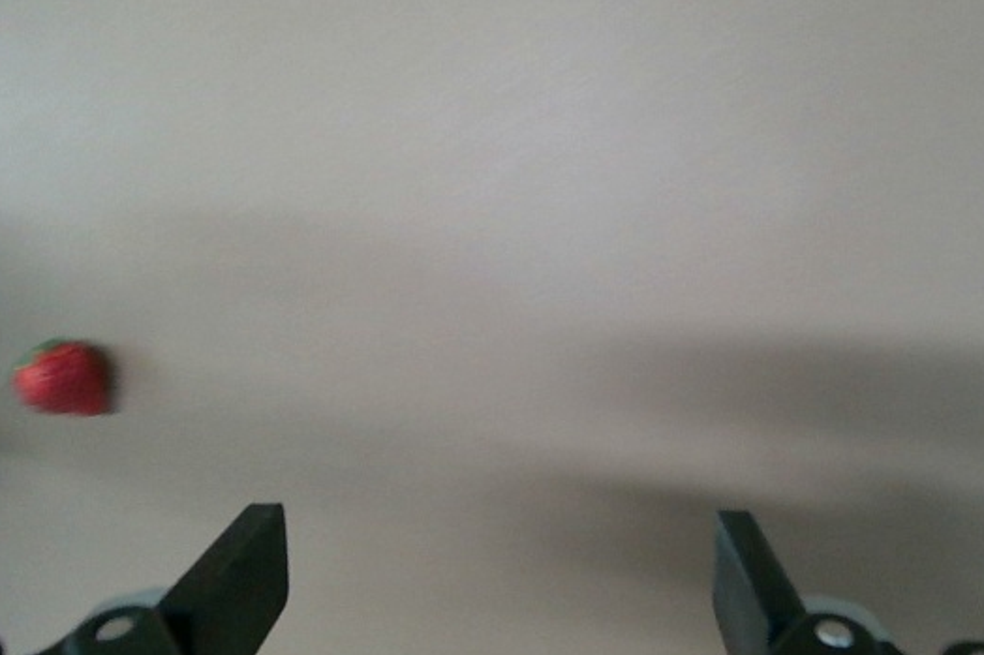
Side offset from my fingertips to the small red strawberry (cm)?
20.6 left

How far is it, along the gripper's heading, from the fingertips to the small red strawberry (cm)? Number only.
15.8

